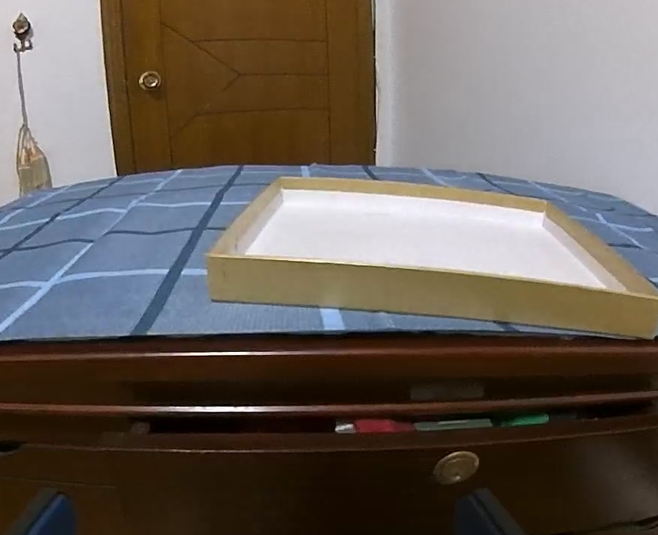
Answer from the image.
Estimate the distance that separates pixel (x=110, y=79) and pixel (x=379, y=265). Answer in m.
Estimated: 1.30 meters.

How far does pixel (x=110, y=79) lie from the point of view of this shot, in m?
Approximately 1.21 meters.

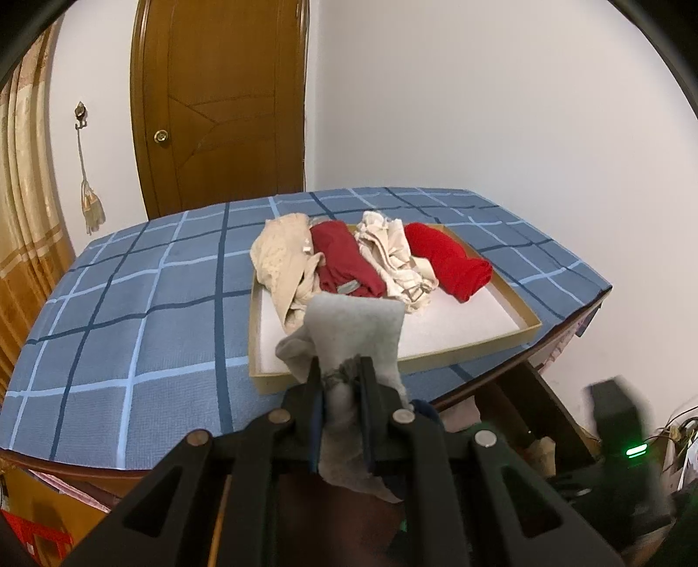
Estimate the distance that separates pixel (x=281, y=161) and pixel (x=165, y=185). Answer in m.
Estimated: 0.64 meters.

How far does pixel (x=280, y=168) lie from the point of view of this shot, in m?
Approximately 1.32 meters.

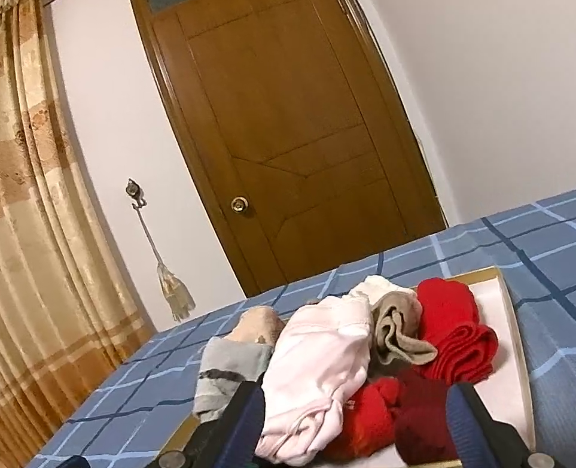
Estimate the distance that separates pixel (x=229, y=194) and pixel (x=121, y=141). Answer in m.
Estimated: 0.54 meters.

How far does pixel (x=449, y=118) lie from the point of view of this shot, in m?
Approximately 1.23 meters.

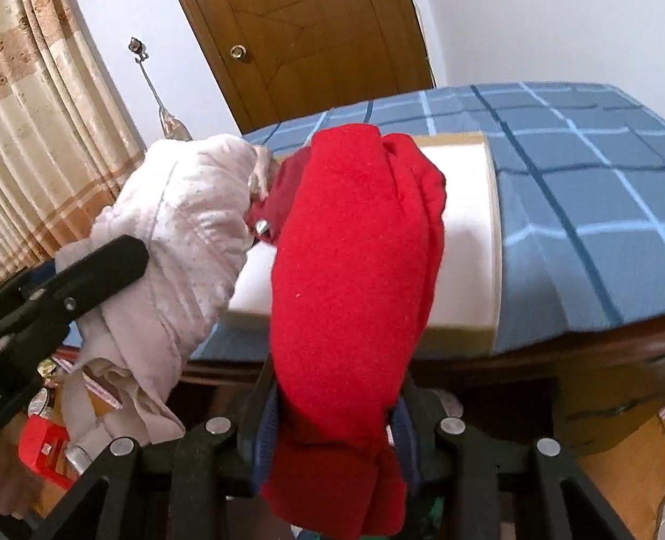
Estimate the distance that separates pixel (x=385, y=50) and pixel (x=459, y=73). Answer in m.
Estimated: 0.33 meters.

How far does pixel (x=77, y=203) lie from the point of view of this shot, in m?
Approximately 1.20 meters.

